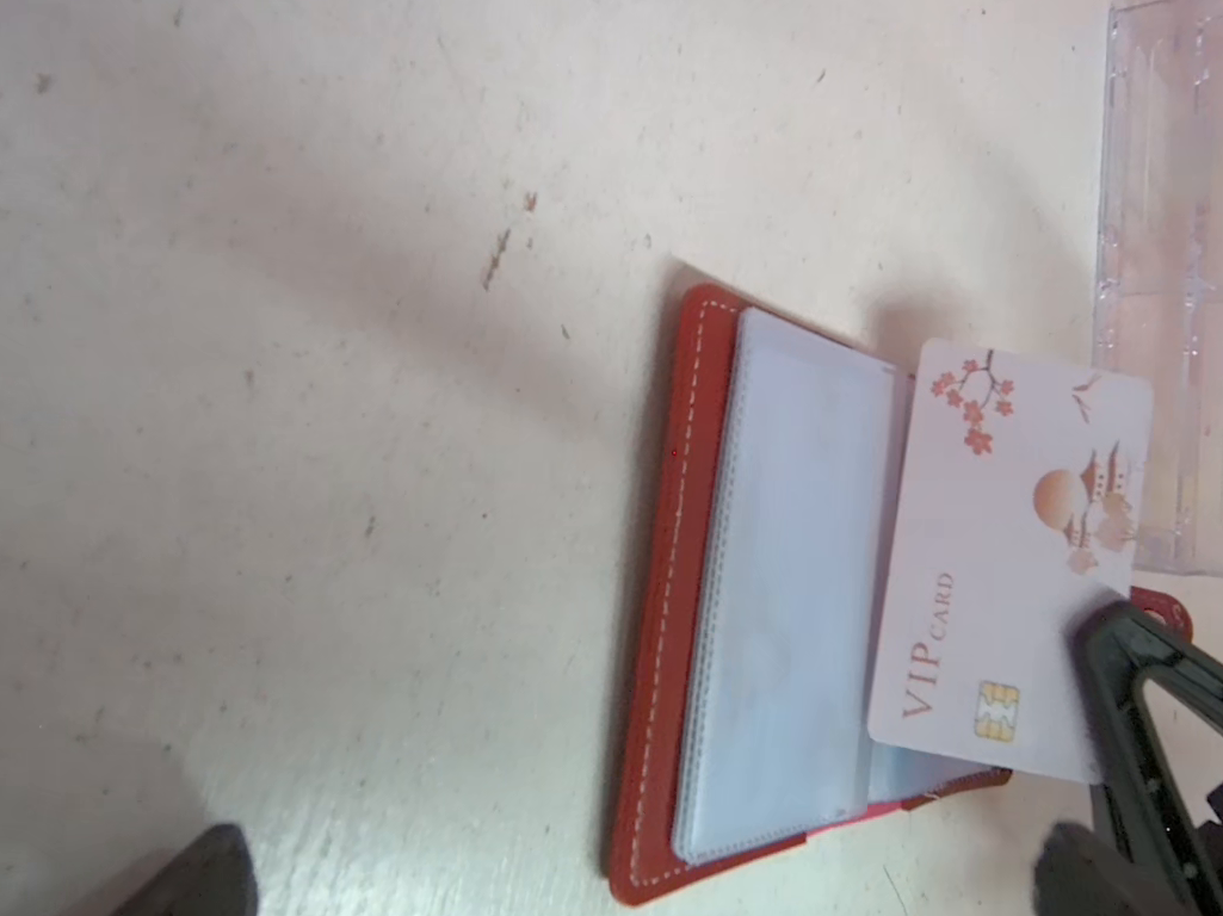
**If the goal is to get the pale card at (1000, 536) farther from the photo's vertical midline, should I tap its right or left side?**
Left.

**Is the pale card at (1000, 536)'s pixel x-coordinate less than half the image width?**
No.

